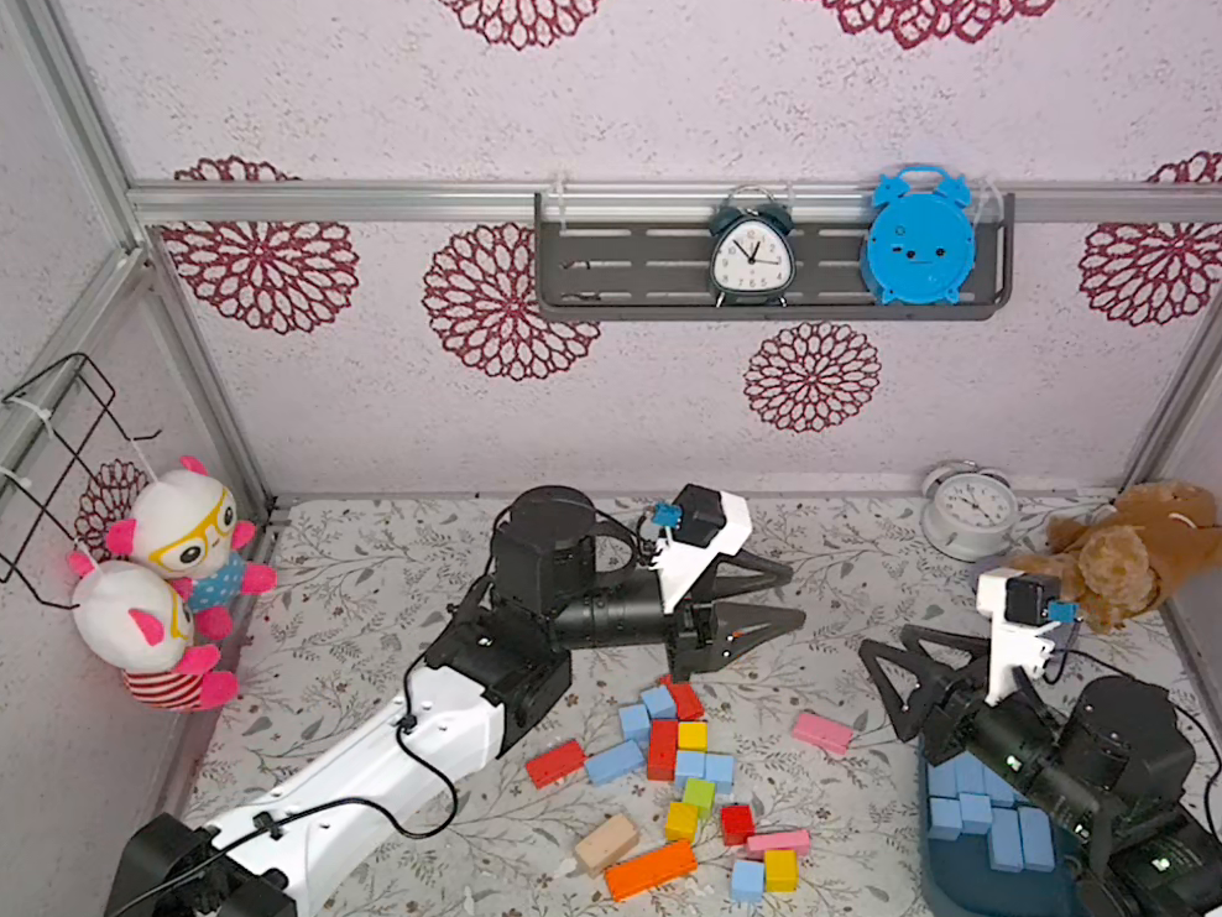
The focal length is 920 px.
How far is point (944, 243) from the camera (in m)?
0.909
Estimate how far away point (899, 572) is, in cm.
116.6
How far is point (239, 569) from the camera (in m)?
1.059
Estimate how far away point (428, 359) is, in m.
1.115
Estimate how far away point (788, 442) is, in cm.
123.4
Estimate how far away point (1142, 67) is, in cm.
86.6
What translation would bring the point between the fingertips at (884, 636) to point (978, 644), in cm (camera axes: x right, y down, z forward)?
6.5, 0.4, -2.7
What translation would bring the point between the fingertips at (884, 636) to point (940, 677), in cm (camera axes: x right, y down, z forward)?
1.7, 2.4, -8.7
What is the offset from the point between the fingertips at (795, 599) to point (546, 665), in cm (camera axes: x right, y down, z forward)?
-17.9, 4.3, -8.0
